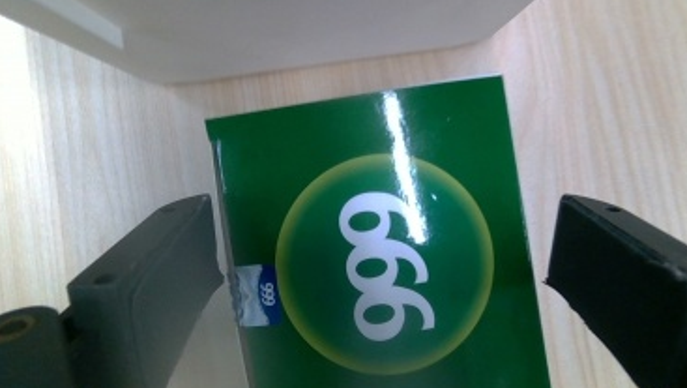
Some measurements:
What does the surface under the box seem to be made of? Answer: Light wood or wood-look laminate
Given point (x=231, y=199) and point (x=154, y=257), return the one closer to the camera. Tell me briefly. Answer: Of point (x=154, y=257) and point (x=231, y=199), the one nearer the lens is point (x=154, y=257).
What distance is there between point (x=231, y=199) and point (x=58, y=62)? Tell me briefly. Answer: The estimated distance from point (x=58, y=62) to point (x=231, y=199) is 5.3 inches.
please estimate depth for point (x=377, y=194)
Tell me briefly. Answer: The z-distance from the camera to point (x=377, y=194) is 4.0 inches.
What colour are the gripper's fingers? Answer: Black
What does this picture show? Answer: A green box printed with large white digits lies on a pale wood-grain surface between two black gripper fingers, with a pale grey-white object at the top edge.
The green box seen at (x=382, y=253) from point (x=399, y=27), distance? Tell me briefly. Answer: The real-world distance between the green box seen at (x=382, y=253) and point (x=399, y=27) is approximately 3.2 inches.
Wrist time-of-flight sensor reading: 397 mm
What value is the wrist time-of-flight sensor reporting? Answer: 397 mm
